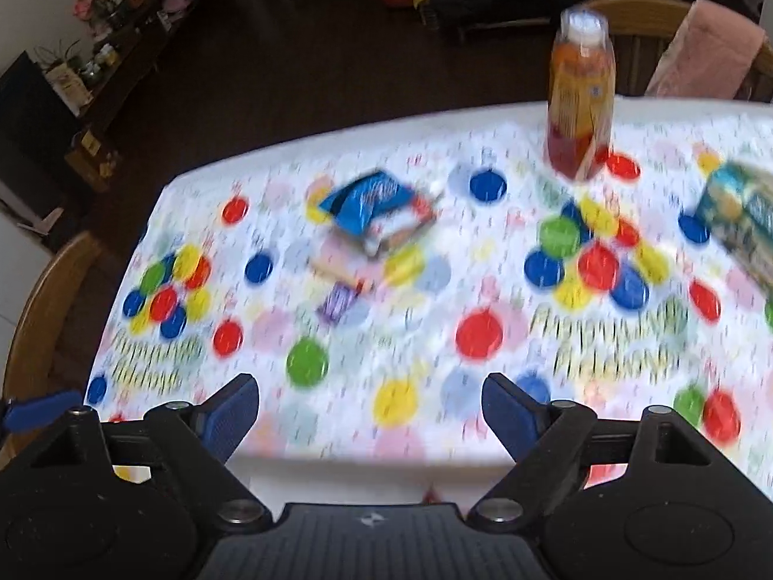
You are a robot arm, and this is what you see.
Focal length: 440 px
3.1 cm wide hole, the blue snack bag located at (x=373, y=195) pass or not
No.

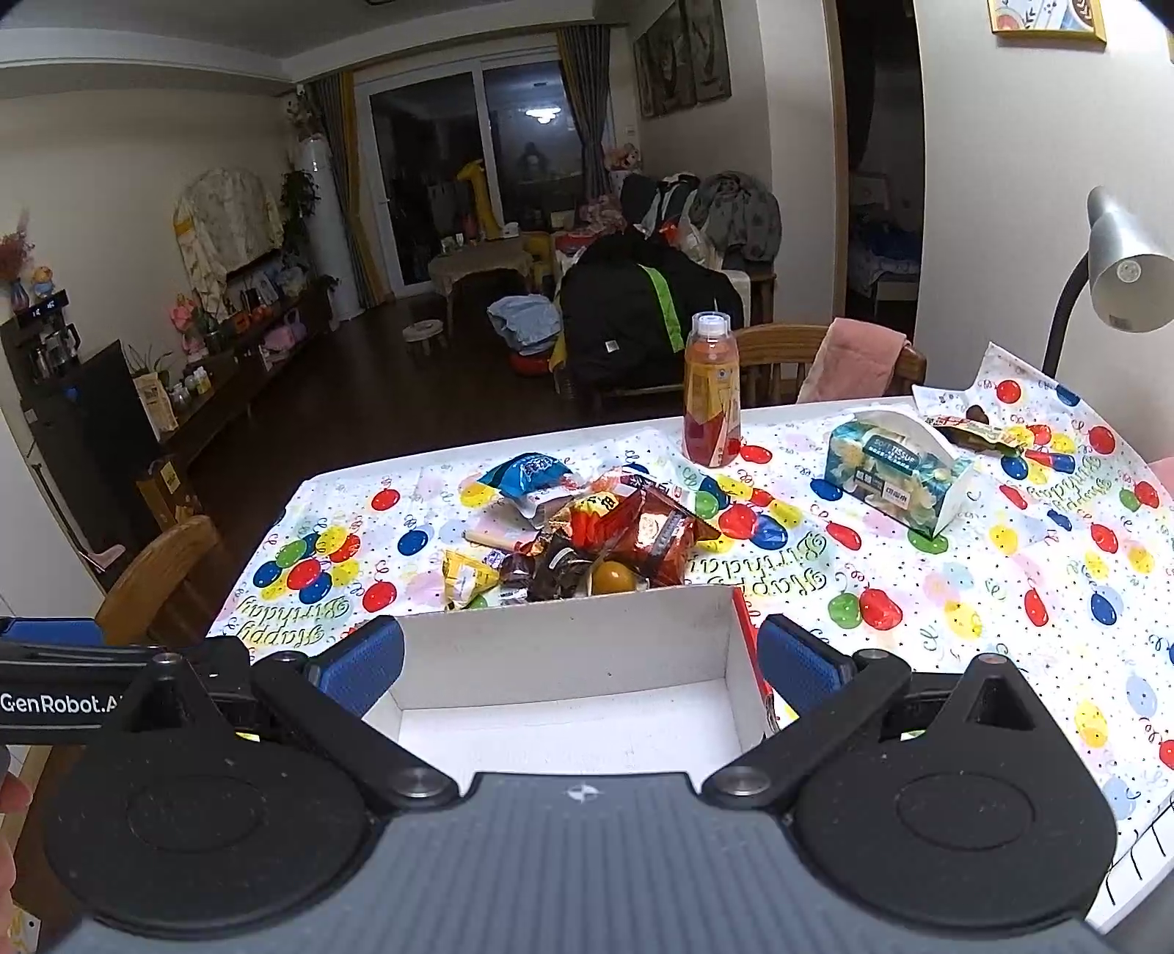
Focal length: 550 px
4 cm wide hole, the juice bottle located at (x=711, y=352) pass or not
No.

